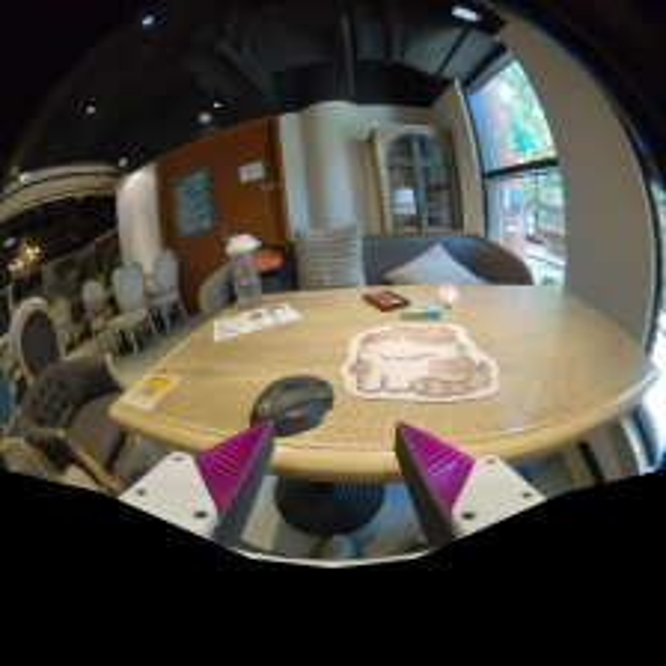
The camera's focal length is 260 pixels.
Q: Which of the round wooden table at (536, 373) and the point at (197, 230) is at the front, depth-wise? Use a full sentence.
A: Comparing the round wooden table at (536, 373) with the point at (197, 230), the nearer to the camera is the round wooden table at (536, 373).
Q: depth of the point at (209, 474)
Use a full sentence.
A: Seen from the camera, the point at (209, 474) lies at a depth of 8.9 cm.
Q: What's the range from the camera to the dark rounded mouse at (292, 396)? Use a full sentence.
A: From the viewpoint of this photo, the dark rounded mouse at (292, 396) is 30.1 cm away.
Q: please estimate depth for the yellow card at (144, 390)
Use a full sentence.
A: The yellow card at (144, 390) has a depth from the camera of 38.5 cm.
Q: I need the actual distance from the point at (280, 503) to the point at (477, 334), not the on-screen one. Use a full sentence.
A: The actual distance between the point at (280, 503) and the point at (477, 334) is close to 83.4 cm.
Q: Find the distance between the dark rounded mouse at (292, 396) and the yellow card at (144, 390). Use a full sentence.
A: The direct distance between the dark rounded mouse at (292, 396) and the yellow card at (144, 390) works out to 32.3 cm.
Q: Which is farther from the spot the photo was taken from, the point at (340, 331) or the dark red box at (388, 298)? Use a full sentence.
A: Given the point at (340, 331) and the dark red box at (388, 298), the farther one from the lens is the dark red box at (388, 298).
